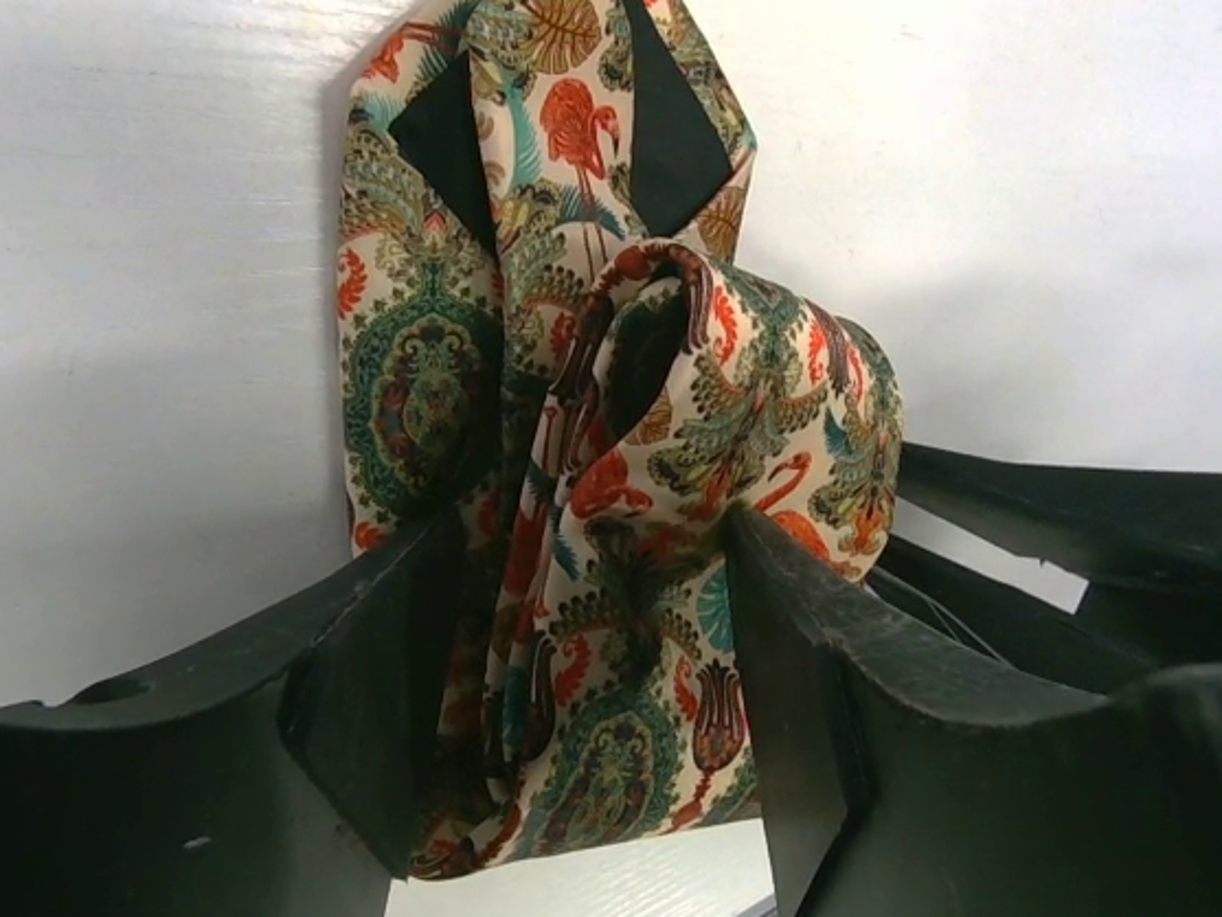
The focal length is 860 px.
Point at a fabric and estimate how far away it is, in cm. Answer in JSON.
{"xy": [567, 374], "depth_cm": 13.0}
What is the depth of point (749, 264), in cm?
17.4
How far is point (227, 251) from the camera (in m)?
0.117
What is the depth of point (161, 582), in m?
0.126
